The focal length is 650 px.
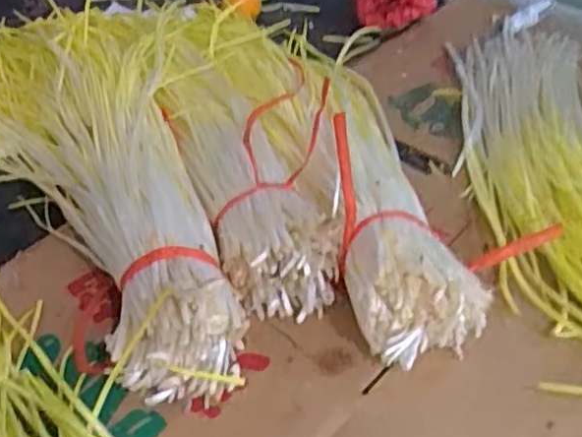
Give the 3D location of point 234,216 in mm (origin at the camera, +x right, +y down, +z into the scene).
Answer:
(-43, -2, 488)

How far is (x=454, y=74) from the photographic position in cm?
76.6

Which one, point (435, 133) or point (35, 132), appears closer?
point (35, 132)

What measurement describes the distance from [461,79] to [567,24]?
170 mm

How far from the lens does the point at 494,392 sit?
0.46 meters

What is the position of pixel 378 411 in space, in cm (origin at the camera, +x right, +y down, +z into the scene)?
(6.1, 13.5, 45.2)

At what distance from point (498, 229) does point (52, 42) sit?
1.582 feet

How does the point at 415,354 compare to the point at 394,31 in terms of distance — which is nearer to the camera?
the point at 415,354

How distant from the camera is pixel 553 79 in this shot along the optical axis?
0.71 meters

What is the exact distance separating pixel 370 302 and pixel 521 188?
9.56 inches

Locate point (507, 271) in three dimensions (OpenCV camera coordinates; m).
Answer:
(0.177, 0.043, 0.542)

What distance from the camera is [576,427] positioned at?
44.6cm

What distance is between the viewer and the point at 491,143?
670 millimetres

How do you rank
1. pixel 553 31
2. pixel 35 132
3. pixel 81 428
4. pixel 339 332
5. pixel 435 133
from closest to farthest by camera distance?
pixel 81 428 → pixel 339 332 → pixel 35 132 → pixel 435 133 → pixel 553 31

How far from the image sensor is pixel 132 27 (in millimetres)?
734

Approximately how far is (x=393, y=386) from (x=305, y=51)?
1.531ft

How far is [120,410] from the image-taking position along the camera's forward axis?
17.43 inches

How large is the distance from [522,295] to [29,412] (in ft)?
1.24

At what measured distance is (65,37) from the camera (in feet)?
2.16

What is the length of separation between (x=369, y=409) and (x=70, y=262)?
0.27 meters

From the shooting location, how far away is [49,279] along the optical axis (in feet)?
1.73

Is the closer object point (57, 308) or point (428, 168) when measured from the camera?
point (57, 308)

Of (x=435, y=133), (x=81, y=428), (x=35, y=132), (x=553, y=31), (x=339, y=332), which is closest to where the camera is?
(x=81, y=428)
